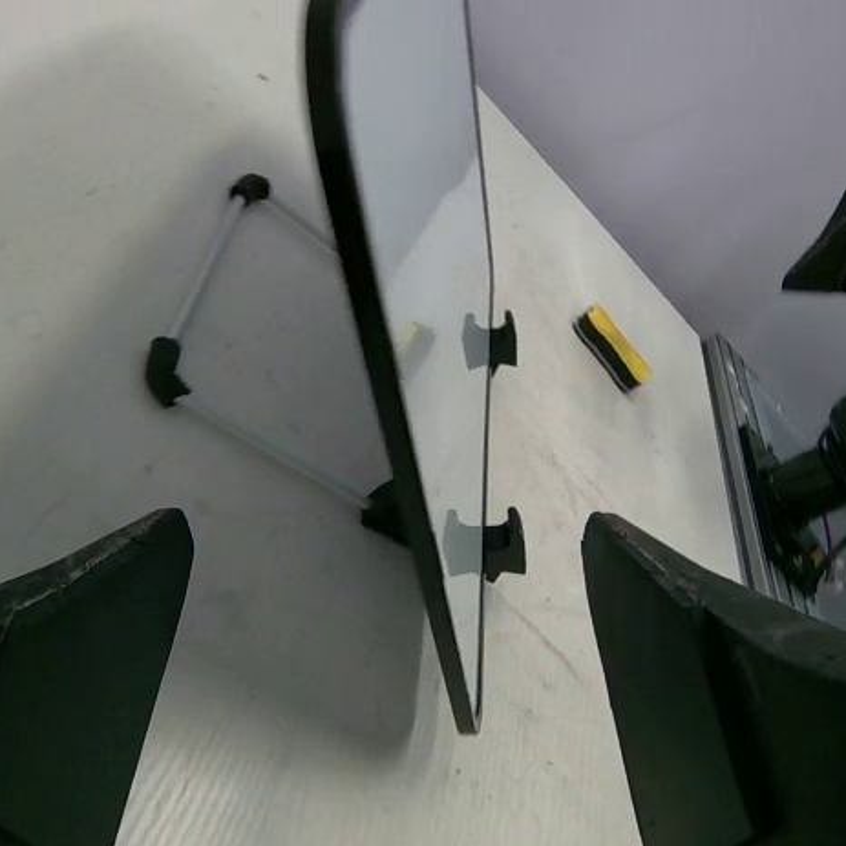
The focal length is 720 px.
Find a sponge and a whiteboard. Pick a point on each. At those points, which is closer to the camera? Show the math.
Sponge: pixel (594, 327), depth ≈ 55.8 cm
Whiteboard: pixel (388, 63), depth ≈ 13.7 cm
Compare the depths: 13.7 < 55.8
Closer: whiteboard
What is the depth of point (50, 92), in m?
0.283
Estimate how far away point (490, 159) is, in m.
0.644
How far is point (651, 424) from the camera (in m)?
0.581
